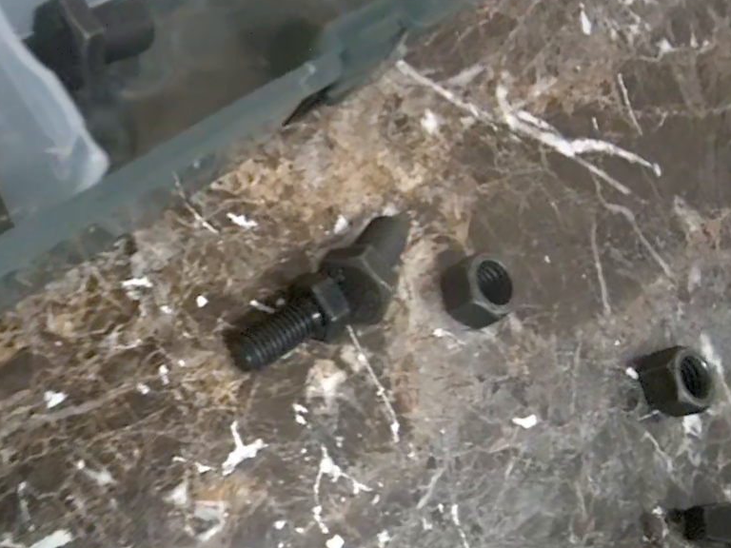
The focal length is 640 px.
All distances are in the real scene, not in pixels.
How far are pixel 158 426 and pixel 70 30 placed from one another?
101 millimetres

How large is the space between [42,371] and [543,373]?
0.174 m

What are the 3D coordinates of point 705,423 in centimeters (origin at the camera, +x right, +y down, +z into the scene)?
(12.0, 5.6, 29.3)

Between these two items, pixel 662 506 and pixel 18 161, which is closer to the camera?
pixel 18 161

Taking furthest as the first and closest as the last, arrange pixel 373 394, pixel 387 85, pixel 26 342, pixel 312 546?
pixel 387 85 → pixel 373 394 → pixel 312 546 → pixel 26 342

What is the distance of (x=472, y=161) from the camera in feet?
0.885

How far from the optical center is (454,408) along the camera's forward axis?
0.735 ft

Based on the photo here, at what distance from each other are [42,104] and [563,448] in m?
0.199

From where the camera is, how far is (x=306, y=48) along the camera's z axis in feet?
0.787

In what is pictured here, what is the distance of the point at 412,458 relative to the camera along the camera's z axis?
0.207m

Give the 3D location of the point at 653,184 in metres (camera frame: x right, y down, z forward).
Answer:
(0.110, -0.032, 0.328)

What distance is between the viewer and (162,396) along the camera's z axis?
16.5 cm

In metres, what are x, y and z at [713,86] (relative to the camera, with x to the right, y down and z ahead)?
(0.148, -0.077, 0.382)

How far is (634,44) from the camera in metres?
0.357

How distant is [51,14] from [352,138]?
110mm

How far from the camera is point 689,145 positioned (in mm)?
354

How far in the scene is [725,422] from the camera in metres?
0.300

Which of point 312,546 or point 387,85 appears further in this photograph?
point 387,85

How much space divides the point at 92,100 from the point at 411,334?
0.399 ft

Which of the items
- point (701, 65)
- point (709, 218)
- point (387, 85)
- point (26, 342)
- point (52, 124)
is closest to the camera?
point (52, 124)

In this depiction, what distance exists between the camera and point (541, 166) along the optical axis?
0.291m

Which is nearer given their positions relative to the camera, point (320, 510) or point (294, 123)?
point (320, 510)

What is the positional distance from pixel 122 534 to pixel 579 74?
265mm
